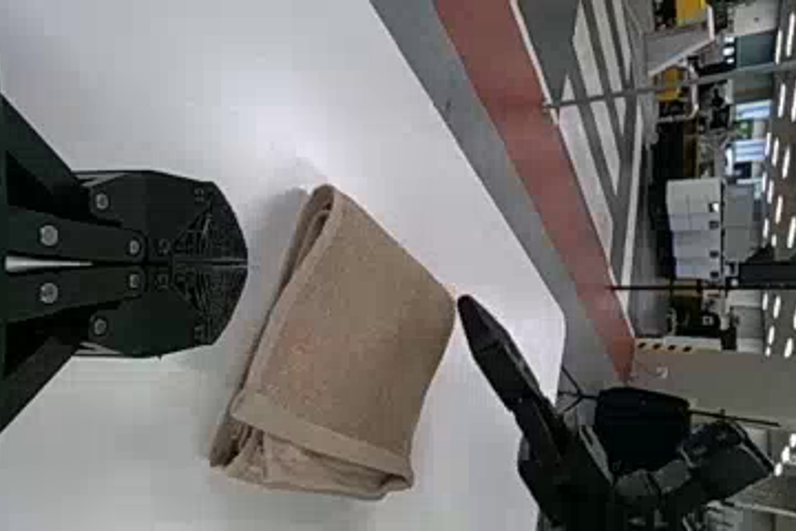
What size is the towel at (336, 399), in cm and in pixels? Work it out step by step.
True size ≈ 19.1 cm
Edges: (302, 489), (397, 241)
Size in the image = √((397 - 302)² + (489 - 241)²) = 266 px
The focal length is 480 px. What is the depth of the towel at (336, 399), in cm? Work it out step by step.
Depth = focal length · true size / size in the image = 480 · 19.1 / 266 = 34.5 cm
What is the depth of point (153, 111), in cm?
26.1
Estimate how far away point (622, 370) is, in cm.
557.7
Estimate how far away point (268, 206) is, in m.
0.328
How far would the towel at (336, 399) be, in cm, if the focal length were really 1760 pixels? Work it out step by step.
Depth = focal length · true size / size in the image = 1760 · 19.1 / 266 = 126.4 cm
